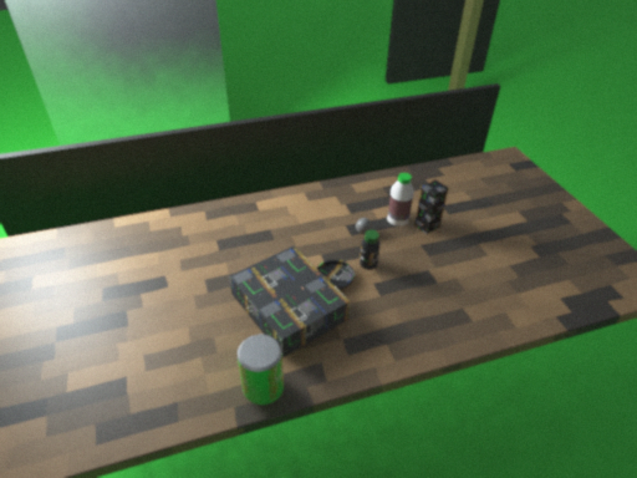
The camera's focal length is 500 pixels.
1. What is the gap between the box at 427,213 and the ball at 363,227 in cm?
11.1
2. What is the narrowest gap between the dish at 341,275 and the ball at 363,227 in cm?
10.8
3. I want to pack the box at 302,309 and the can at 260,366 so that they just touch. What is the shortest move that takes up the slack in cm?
3.3
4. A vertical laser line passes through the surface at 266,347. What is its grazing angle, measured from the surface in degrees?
90
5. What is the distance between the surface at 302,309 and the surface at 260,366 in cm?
18.5
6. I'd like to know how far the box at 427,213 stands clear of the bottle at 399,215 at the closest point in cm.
1.8
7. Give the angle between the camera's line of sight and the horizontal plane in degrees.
42
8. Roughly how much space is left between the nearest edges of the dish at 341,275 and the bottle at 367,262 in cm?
2.7
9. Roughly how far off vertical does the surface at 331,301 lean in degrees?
89
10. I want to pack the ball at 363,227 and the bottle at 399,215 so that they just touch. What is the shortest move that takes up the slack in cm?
5.9
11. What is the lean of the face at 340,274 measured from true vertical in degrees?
89
